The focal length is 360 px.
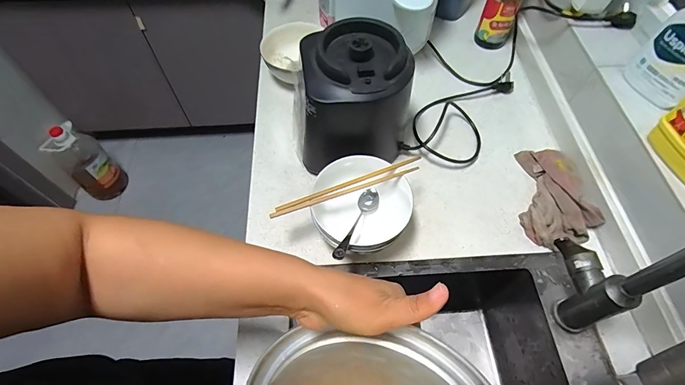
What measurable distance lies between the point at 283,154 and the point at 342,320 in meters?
0.439

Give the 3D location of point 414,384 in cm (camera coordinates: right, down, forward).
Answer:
(5.3, 14.1, 26.6)

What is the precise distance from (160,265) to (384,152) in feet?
1.415

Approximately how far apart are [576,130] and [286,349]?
61.5 cm

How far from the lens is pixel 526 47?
0.789m

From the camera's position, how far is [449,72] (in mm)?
790

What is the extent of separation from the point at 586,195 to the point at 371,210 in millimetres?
372

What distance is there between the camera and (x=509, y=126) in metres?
0.712

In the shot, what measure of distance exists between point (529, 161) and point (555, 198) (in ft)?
0.294

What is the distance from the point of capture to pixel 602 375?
1.600 ft

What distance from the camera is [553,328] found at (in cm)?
53.4

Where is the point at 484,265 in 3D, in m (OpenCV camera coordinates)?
(0.221, 0.113, 0.565)

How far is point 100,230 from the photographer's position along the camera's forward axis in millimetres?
288

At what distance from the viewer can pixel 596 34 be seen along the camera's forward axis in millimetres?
656

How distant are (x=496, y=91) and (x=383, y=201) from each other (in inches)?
15.38

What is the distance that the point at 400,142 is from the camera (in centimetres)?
64.2

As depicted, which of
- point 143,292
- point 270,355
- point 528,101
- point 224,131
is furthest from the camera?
point 224,131

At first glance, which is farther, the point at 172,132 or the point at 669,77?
the point at 172,132

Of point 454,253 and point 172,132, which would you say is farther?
point 172,132

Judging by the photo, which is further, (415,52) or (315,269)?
(415,52)

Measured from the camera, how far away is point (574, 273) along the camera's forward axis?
0.488m

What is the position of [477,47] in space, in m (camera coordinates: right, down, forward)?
(0.313, -0.336, 0.842)

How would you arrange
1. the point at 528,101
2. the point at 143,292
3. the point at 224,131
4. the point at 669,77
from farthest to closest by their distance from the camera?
the point at 224,131 > the point at 528,101 > the point at 669,77 > the point at 143,292
